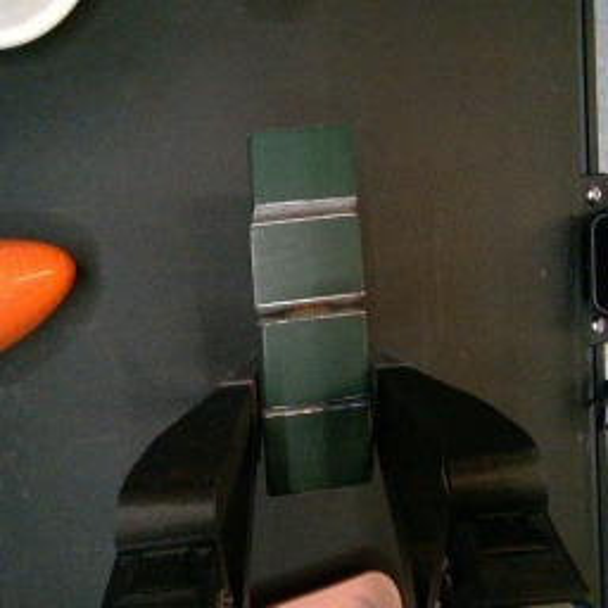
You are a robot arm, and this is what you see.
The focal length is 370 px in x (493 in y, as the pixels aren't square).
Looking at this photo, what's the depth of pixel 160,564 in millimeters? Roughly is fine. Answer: 68 millimetres
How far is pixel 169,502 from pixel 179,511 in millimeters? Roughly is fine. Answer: 2 millimetres
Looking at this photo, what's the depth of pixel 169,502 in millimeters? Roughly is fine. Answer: 70 millimetres
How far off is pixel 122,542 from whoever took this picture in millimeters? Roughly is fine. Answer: 68 millimetres
